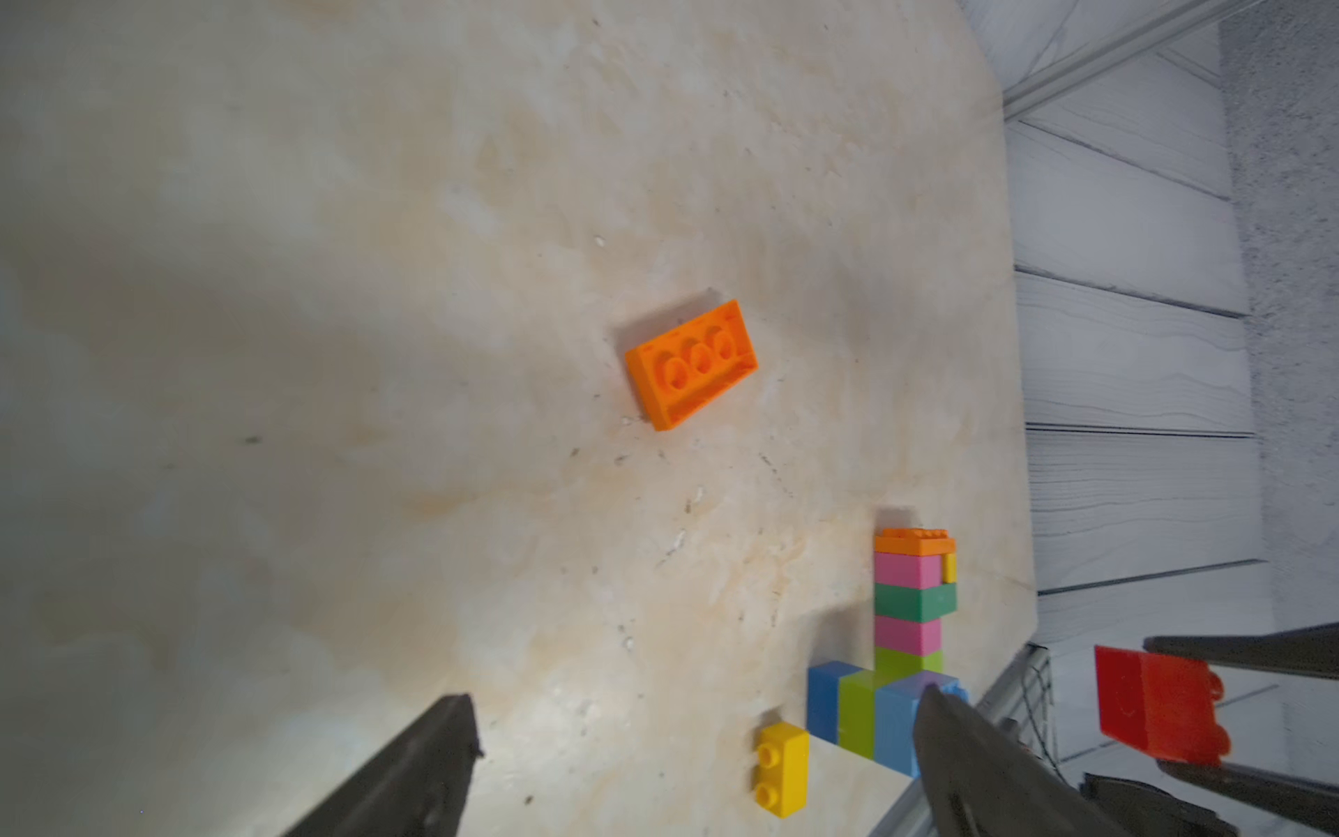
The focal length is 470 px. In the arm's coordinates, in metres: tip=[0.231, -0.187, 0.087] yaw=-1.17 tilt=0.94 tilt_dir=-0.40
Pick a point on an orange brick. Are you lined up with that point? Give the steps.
Orange brick: pixel (699, 358)
Spot straight below the gripper: (519, 637)
Gap right in the image ≈ 0.068 m
Gap up in the image ≈ 0.096 m
Image right, in the arm's axes = (cos(yaw), sin(yaw)) = (cos(-1.17), sin(-1.17)) = (0.390, -0.921)
Image up, in the arm's axes = (-sin(yaw), cos(yaw)) = (0.921, 0.390)
Move = gap right * image right + gap up * image up = 0.068 * (0.390, -0.921) + 0.096 * (0.921, 0.390) = (0.115, -0.025) m
New position = tip + move = (0.231, -0.187) + (0.115, -0.025) = (0.346, -0.212) m
Length of the move = sqrt(0.115^2 + (-0.025)^2) = 0.118 m
Lined up (within 0.02 m)? 0.118 >= 0.02, so no
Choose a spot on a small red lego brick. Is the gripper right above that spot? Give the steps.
Small red lego brick: pixel (1160, 692)
Spot straight below the gripper: (519, 637)
Gap right in the image ≈ 0.159 m
Gap up in the image ≈ -0.021 m
Image right, in the arm's axes = (cos(yaw), sin(yaw)) = (cos(-1.17), sin(-1.17)) = (0.390, -0.921)
Image up, in the arm's axes = (-sin(yaw), cos(yaw)) = (0.921, 0.390)
Move = gap right * image right + gap up * image up = 0.159 * (0.390, -0.921) + (-0.021) * (0.921, 0.390) = (0.043, -0.155) m
New position = tip + move = (0.231, -0.187) + (0.043, -0.155) = (0.274, -0.342) m
Length of the move = sqrt(0.043^2 + (-0.155)^2) = 0.161 m
Lined up (within 0.02 m)? 0.161 >= 0.02, so no
